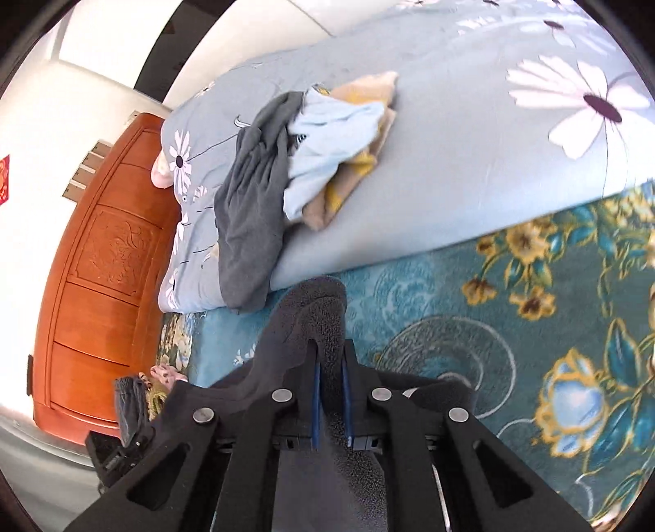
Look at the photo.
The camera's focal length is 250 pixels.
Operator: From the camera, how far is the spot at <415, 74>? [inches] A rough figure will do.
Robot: 11 inches.
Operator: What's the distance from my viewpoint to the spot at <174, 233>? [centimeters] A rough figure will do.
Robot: 106 centimeters.
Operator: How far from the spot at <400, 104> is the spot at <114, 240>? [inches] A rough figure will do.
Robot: 47 inches.
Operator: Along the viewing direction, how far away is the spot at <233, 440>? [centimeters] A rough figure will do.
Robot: 6 centimeters.
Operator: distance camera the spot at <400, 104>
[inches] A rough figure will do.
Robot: 11 inches.
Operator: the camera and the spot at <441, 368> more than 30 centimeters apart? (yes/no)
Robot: No.
